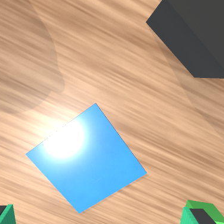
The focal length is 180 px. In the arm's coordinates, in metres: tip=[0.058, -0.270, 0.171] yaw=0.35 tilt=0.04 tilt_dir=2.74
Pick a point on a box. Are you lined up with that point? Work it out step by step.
Box: pixel (210, 23)
Where the gripper would land: (102, 143)
Gap right in the picture ≈ 0.063 m
Gap up in the picture ≈ 0.096 m
Picture right, in the arm's axes = (cos(yaw), sin(yaw)) = (cos(0.35), sin(0.35)) = (0.939, 0.343)
Picture up, in the arm's axes = (-sin(yaw), cos(yaw)) = (-0.343, 0.939)
Move = gap right × picture right + gap up × picture up = 0.063 × (0.939, 0.343) + 0.096 × (-0.343, 0.939) = (0.026, 0.112) m
Goal = tip + move = (0.058, -0.270) + (0.026, 0.112) = (0.084, -0.158) m
Length of the move = √(0.026² + 0.112²) = 0.115 m
Lined up (within 0.02 m)? 0.115 ≥ 0.02, so no
